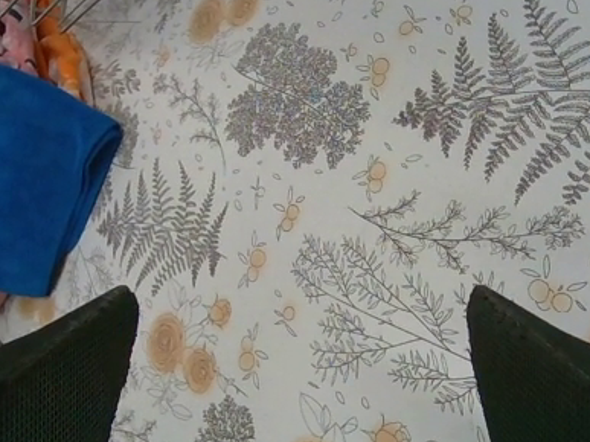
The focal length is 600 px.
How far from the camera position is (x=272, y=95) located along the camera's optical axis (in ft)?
1.253

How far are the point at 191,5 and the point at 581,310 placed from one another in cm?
36.3

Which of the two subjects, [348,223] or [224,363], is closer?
[348,223]

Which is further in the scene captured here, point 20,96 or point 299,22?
point 20,96

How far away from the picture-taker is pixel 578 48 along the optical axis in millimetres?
255

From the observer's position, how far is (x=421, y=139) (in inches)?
11.84

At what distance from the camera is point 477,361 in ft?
0.454

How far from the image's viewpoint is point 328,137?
34.3 cm

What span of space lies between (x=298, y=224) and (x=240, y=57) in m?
0.139

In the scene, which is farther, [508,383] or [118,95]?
[118,95]

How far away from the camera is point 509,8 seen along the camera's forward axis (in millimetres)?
281

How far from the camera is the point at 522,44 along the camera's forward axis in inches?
10.77

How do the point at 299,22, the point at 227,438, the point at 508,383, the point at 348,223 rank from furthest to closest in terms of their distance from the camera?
the point at 299,22
the point at 227,438
the point at 348,223
the point at 508,383

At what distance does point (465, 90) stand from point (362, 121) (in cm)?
6.1

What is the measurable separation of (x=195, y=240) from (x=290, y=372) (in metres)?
0.123

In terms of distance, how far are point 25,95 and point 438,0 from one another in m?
0.341

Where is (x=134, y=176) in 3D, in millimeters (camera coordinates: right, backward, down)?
(-125, -471, -35)

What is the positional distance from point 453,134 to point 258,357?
16.5 cm

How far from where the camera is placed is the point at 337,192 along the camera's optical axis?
33.0 centimetres

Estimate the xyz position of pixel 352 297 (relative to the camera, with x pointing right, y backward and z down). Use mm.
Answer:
(30, -310, 40)

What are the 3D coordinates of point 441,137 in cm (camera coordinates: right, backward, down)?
(7.2, -29.3, -4.1)

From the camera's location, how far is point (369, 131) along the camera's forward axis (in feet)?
1.061

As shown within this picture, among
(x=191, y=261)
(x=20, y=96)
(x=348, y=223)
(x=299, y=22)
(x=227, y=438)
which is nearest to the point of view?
(x=348, y=223)
